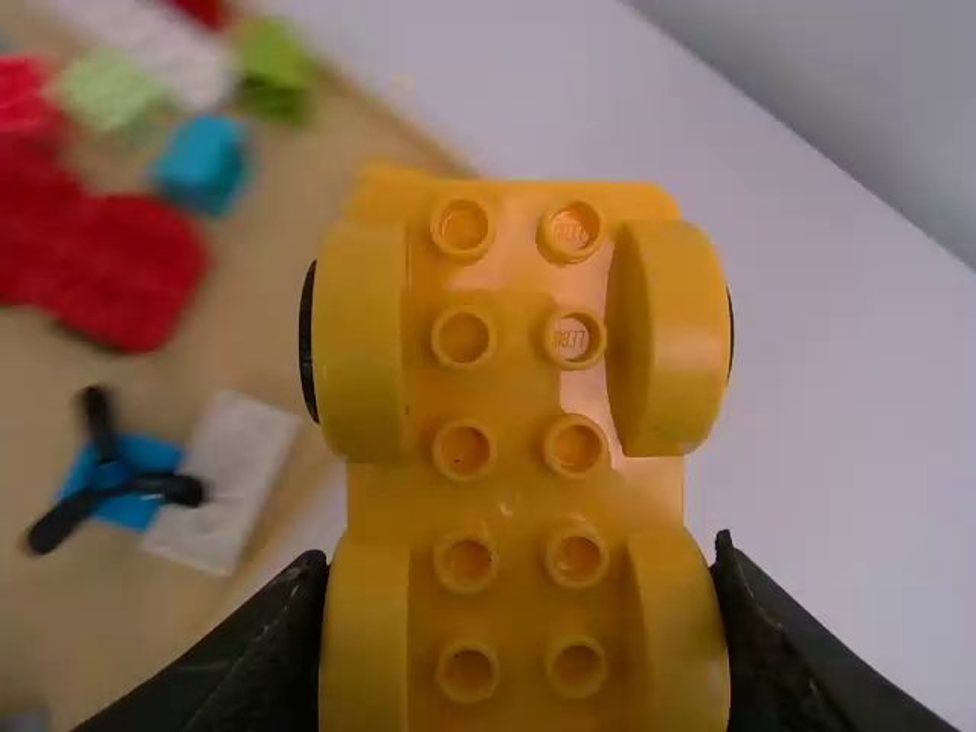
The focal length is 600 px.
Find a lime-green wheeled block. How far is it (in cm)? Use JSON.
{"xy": [276, 64], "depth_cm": 25.2}
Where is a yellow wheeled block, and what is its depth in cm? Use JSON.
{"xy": [523, 339], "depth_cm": 8.6}
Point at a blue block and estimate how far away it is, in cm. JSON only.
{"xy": [202, 171], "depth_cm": 23.7}
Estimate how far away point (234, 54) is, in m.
0.270
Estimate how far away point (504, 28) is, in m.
0.318
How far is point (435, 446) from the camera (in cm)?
8.3
